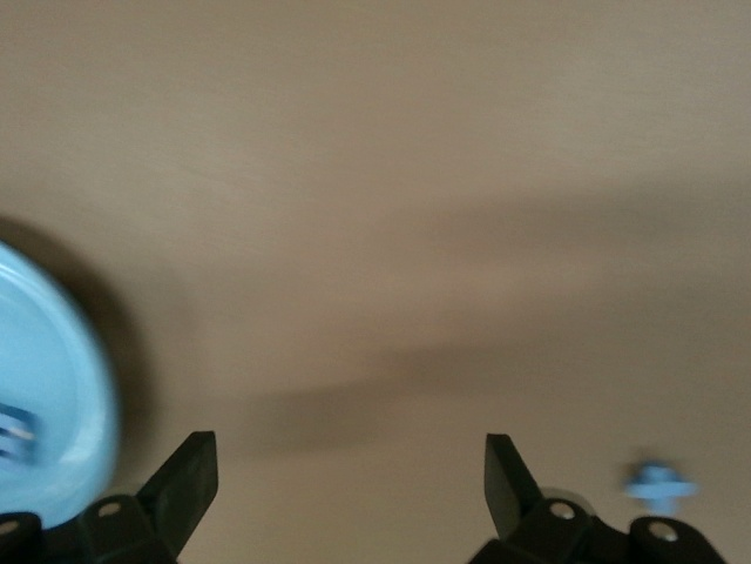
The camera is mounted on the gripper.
lateral and vertical gripper move to the cross at (658, 484) ... Right by 0.16 metres, down by 0.05 metres
the cross at (658, 484) forward distance from tips along the tool axis ... 0.07 metres
